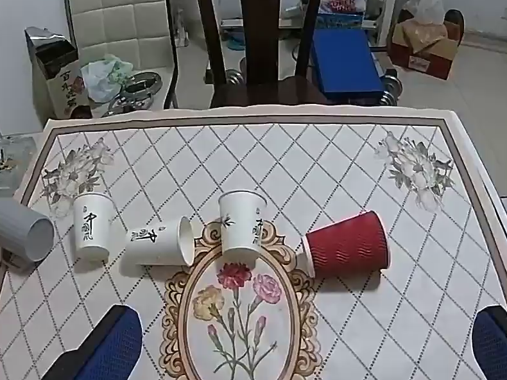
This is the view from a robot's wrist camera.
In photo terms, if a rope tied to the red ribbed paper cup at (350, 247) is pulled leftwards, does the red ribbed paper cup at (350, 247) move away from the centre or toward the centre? Toward the centre.
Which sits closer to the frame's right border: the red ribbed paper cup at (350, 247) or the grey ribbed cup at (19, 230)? The red ribbed paper cup.
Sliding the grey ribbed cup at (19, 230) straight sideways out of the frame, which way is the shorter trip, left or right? Left.
